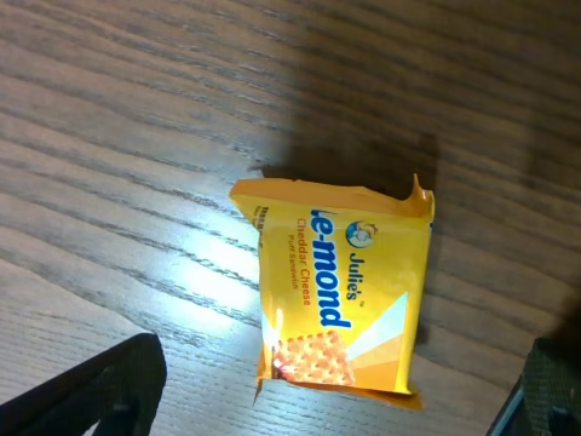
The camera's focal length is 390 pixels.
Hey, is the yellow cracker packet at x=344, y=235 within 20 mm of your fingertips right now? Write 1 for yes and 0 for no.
0
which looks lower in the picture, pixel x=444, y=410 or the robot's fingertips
pixel x=444, y=410
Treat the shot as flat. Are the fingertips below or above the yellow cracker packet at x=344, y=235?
below
